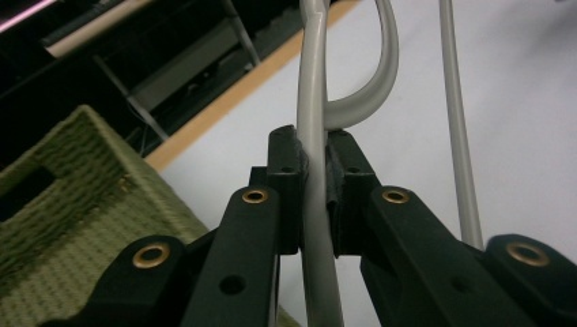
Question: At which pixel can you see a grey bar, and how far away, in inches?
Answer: (313, 177), 3.7 inches

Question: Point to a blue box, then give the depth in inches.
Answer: Not visible

